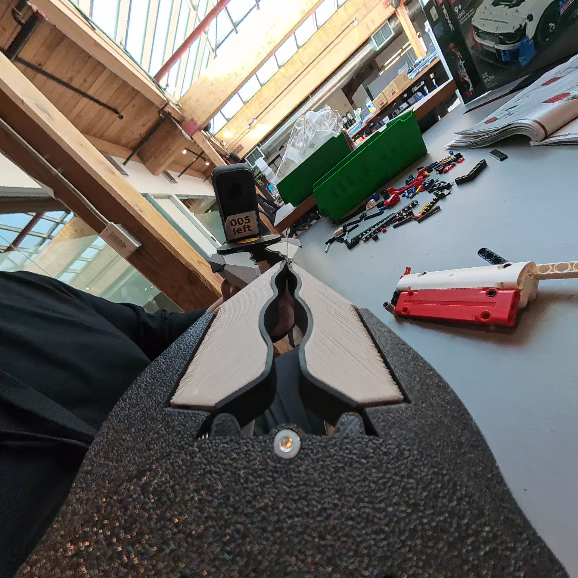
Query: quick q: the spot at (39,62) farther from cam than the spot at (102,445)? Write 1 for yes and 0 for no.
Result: 1
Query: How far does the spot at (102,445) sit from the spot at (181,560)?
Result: 3 cm
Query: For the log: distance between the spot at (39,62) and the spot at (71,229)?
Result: 181 cm
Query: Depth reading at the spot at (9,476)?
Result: 17 cm
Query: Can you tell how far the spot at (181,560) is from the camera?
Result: 4 cm
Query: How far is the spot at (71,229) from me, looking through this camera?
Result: 339 cm
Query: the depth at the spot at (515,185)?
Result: 26 cm
